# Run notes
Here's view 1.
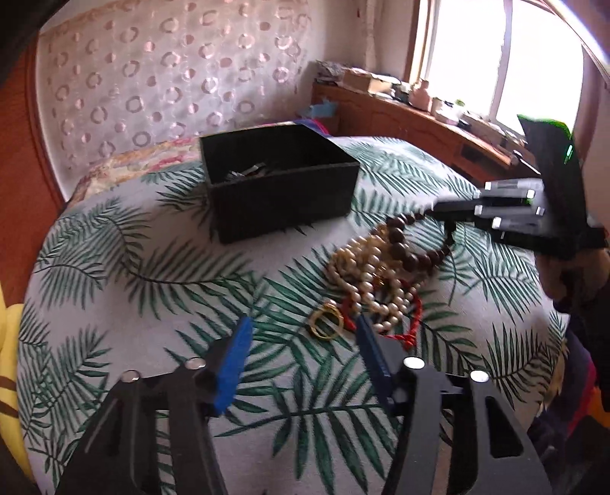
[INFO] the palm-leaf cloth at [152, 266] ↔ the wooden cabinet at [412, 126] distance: 1574 mm
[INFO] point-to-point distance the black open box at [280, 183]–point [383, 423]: 177 mm
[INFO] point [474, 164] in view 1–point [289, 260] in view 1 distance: 1320 mm
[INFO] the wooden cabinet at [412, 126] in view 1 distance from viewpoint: 1207 mm
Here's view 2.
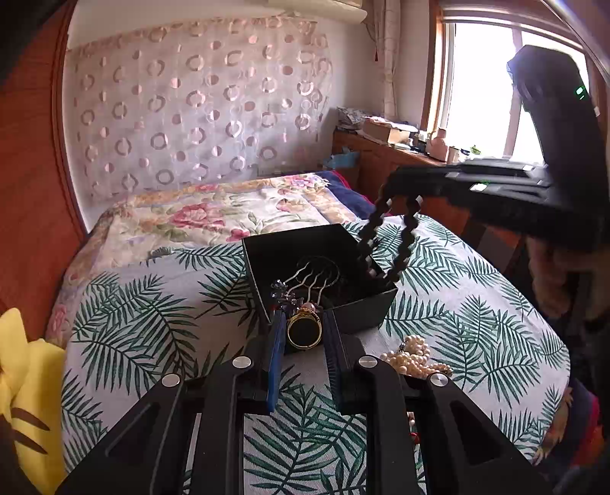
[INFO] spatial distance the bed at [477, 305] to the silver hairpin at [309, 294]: 254 mm
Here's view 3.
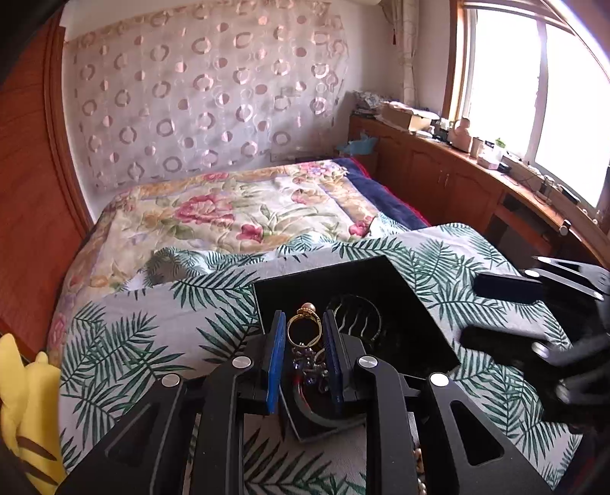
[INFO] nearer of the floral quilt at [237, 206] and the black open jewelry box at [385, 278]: the black open jewelry box
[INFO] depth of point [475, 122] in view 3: 1139 mm
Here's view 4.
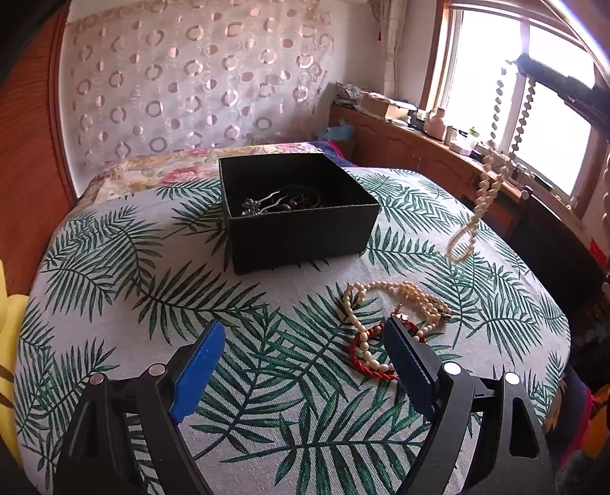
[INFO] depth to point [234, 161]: 242 mm
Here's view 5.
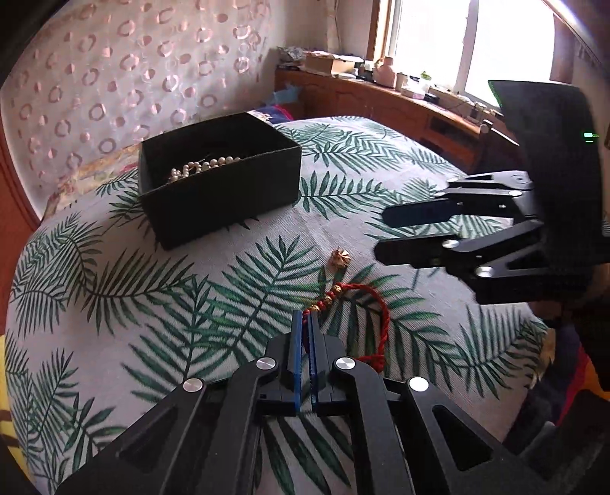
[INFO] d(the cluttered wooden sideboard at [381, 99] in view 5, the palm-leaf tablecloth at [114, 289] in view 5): 1560 mm
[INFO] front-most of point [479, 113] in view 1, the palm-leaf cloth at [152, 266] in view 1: the palm-leaf cloth at [152, 266] in view 1
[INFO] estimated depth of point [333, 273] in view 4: 209 mm
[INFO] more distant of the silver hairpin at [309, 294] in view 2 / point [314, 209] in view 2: point [314, 209] in view 2
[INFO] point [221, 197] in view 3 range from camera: 1023 mm
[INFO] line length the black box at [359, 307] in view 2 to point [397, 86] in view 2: 2338 mm
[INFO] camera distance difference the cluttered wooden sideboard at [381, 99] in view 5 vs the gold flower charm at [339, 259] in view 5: 977 mm
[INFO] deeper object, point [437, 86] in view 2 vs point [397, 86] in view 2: point [397, 86] in view 2
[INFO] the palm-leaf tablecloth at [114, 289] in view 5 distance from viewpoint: 141 mm
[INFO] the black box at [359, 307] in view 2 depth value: 206 mm
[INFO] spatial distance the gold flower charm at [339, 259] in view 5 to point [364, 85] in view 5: 1551 mm
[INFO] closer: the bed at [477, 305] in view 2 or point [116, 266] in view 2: the bed at [477, 305] in view 2
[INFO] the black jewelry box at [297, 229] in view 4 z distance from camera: 180 mm
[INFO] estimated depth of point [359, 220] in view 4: 198 mm
